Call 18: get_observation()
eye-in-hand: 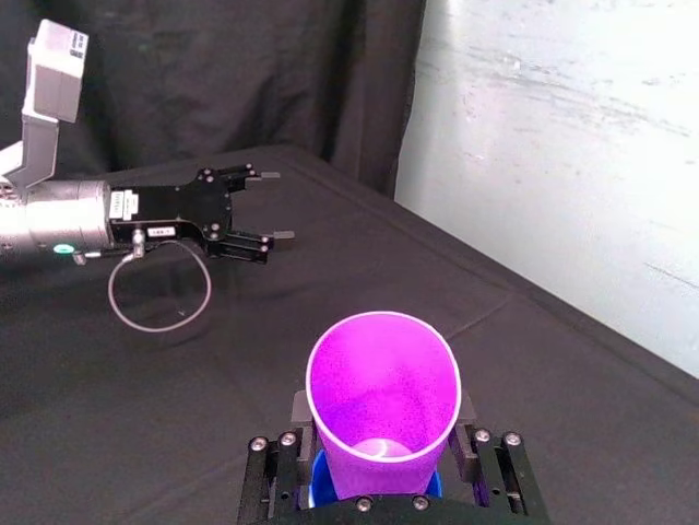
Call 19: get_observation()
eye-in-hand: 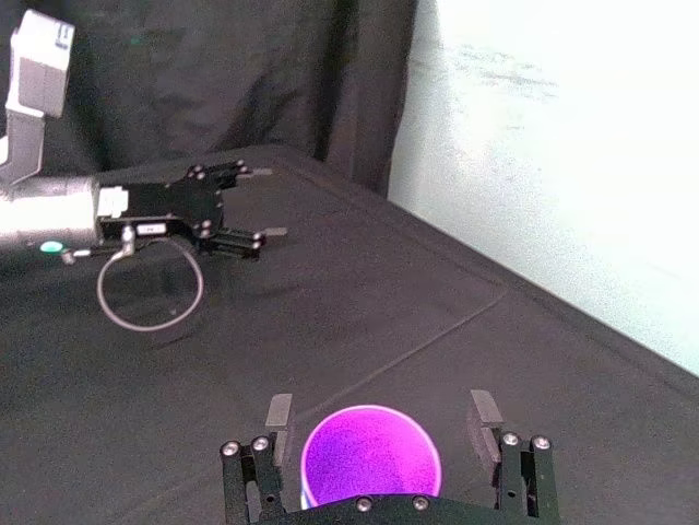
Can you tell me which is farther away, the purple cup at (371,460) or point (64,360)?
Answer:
Point (64,360).
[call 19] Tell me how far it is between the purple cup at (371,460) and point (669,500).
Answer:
23cm.
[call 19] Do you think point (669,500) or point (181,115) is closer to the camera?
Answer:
Point (669,500).
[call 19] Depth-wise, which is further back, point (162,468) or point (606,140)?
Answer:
Point (606,140).
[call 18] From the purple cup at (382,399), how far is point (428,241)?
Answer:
40cm.
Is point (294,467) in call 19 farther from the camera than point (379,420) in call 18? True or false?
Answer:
True.
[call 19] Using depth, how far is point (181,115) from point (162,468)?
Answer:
65cm.
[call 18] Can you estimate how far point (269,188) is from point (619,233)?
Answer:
55cm.
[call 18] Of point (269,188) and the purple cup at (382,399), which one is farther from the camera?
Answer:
Point (269,188).
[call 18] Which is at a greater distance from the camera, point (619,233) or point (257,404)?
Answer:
Point (619,233).
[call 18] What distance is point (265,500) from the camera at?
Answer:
14cm.
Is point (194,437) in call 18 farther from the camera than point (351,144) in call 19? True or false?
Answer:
False.
